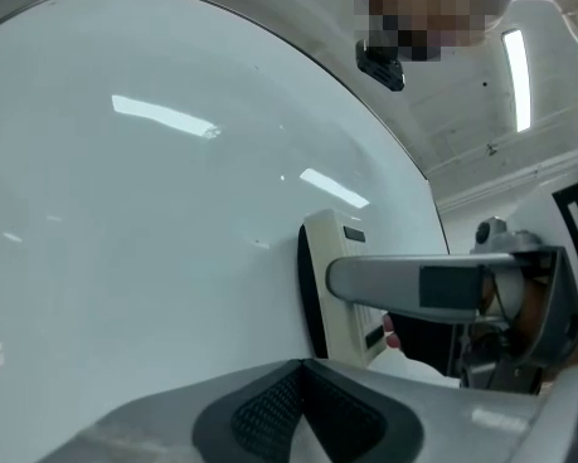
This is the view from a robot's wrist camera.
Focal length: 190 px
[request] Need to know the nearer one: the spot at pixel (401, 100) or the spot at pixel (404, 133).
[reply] spot at pixel (401, 100)
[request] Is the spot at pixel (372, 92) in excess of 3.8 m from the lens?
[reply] No.
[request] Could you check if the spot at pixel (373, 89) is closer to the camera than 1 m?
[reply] No.
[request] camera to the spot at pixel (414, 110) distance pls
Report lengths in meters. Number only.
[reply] 2.29
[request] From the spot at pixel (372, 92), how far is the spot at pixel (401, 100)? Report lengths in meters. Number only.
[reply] 0.45
